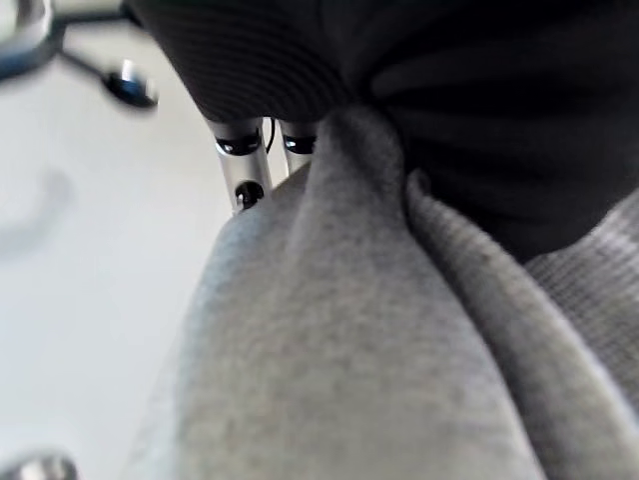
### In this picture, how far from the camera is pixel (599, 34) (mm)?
41

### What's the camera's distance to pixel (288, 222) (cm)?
7.9

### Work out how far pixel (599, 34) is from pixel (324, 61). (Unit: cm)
4.7

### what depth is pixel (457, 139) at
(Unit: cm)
6.4

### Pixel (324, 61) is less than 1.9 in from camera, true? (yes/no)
No.

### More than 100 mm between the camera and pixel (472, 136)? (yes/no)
No.

